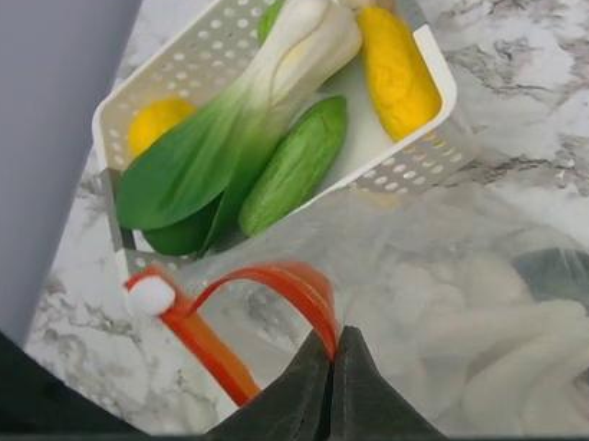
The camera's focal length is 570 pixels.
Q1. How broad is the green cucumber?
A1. 41 millimeters.

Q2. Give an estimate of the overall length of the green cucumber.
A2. 126 millimeters.

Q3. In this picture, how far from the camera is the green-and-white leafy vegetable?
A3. 401 millimeters.

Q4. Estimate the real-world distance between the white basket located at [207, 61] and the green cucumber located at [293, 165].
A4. 147 millimeters.

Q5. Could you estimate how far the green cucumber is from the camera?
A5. 429 millimeters.

